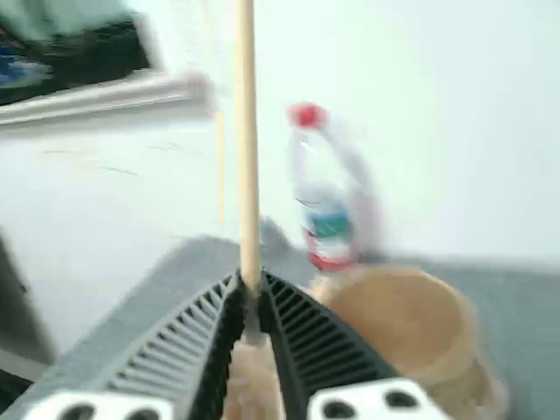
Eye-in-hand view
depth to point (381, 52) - 42.8 cm
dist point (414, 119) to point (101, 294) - 75.9 cm
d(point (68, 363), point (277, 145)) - 37.2 cm
